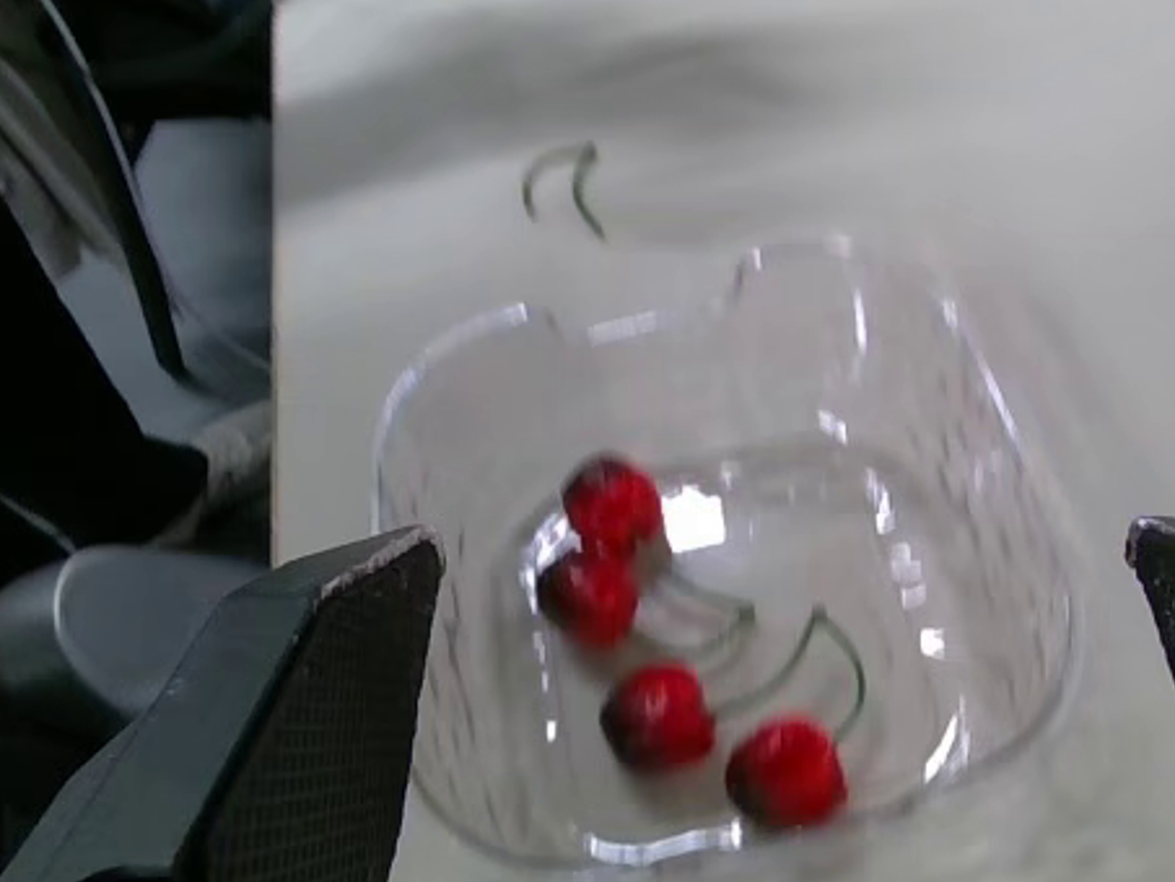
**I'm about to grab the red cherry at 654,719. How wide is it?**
roughly 2.9 centimeters

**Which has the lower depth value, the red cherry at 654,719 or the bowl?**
the red cherry

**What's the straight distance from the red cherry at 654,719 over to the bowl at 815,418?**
roughly 11.7 centimeters

